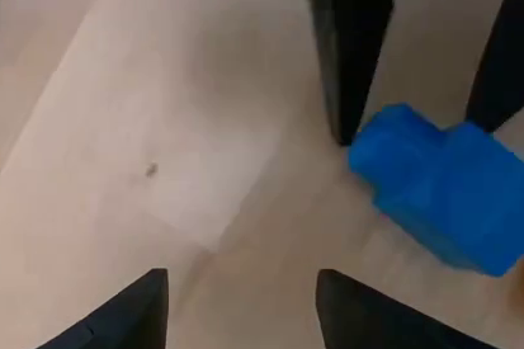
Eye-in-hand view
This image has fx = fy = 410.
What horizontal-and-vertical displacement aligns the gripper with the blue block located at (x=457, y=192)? 65 mm to the right, 22 mm up
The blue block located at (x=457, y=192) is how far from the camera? 121 mm
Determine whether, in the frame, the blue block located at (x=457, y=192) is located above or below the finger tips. above
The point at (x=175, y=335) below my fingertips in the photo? yes
